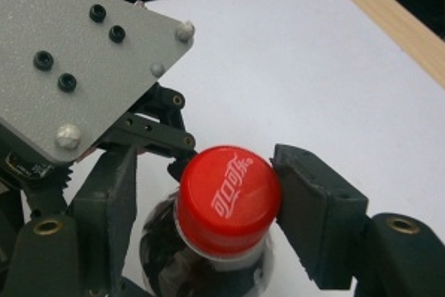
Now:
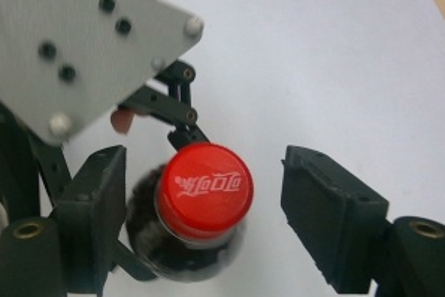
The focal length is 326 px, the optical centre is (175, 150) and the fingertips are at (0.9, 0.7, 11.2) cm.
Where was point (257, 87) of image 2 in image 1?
[239, 123]
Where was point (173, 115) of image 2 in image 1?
[171, 144]
